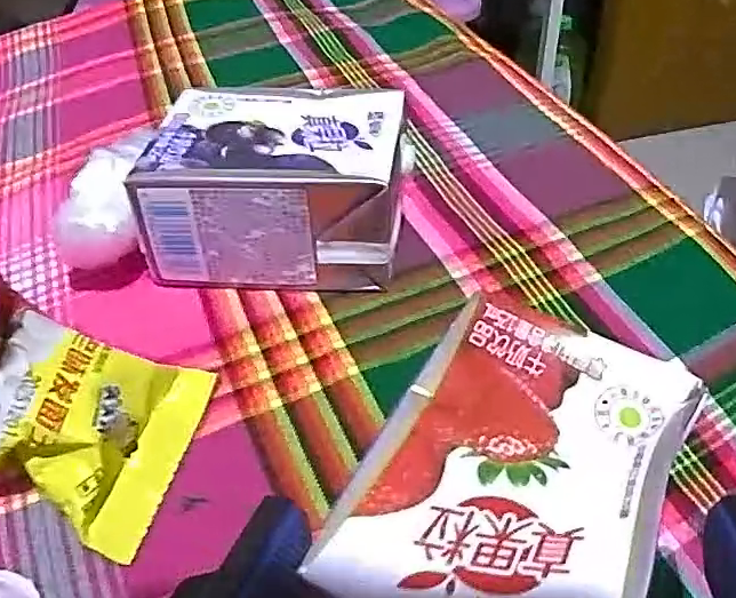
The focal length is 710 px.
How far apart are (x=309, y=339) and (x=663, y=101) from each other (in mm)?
1159

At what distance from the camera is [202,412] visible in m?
0.167

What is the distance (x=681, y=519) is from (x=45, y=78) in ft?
1.076

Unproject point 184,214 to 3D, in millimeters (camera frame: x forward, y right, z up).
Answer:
(181, -49, 22)

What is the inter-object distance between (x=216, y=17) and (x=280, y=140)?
194 mm

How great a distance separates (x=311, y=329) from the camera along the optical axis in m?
0.186

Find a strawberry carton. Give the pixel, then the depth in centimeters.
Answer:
(510, 505), 10.9 centimeters

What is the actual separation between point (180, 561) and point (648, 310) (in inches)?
5.45

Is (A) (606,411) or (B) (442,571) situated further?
(A) (606,411)

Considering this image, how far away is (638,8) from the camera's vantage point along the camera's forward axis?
3.257 feet

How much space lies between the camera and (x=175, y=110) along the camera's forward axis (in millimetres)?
201

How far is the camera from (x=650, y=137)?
119.3 centimetres

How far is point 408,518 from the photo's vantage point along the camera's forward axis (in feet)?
0.351

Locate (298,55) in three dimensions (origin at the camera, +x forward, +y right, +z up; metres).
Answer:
(0.306, -0.034, 0.110)

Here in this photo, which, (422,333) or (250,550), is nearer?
(250,550)

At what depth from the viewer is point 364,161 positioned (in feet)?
0.579

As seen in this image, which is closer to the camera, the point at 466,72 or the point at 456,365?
the point at 456,365

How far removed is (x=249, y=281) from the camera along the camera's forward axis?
0.641 feet
